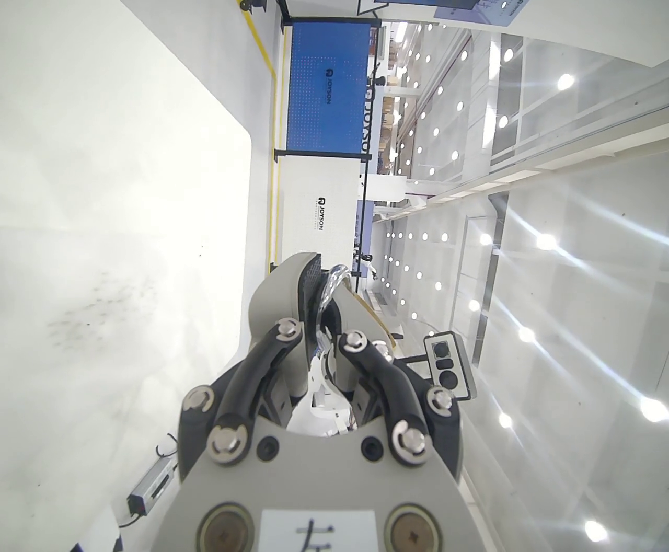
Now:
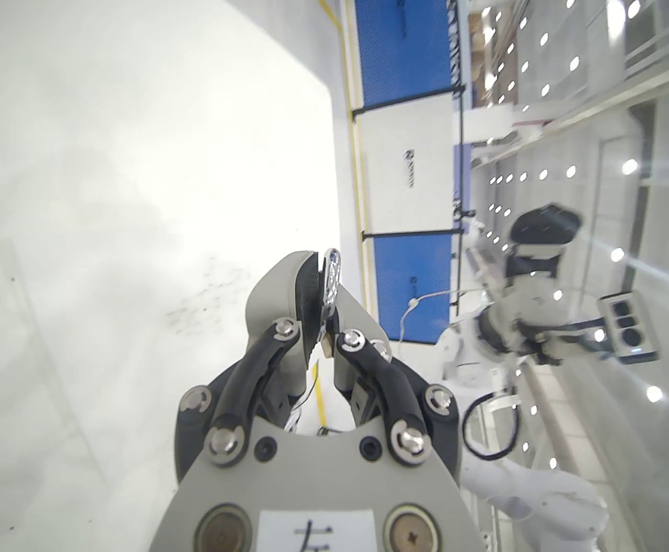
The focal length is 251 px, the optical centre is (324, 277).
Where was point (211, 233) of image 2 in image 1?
[109, 249]
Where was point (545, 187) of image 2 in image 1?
[425, 247]
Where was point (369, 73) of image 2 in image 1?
[295, 122]
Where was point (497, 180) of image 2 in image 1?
[391, 235]
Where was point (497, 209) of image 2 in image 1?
[390, 259]
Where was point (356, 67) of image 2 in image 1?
[284, 114]
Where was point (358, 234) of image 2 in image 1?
[267, 265]
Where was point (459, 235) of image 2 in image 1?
[356, 277]
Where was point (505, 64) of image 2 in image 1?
[404, 145]
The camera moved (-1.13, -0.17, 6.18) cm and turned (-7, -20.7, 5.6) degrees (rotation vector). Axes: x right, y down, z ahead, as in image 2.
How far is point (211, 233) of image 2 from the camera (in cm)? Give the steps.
Match in image 1: (109, 249)
Lens distortion: too large to triangulate
Estimated depth: about 27.6 cm
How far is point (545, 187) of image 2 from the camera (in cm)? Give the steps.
Match in image 1: (425, 247)
Lens distortion: too large to triangulate
Estimated depth: about 512.6 cm
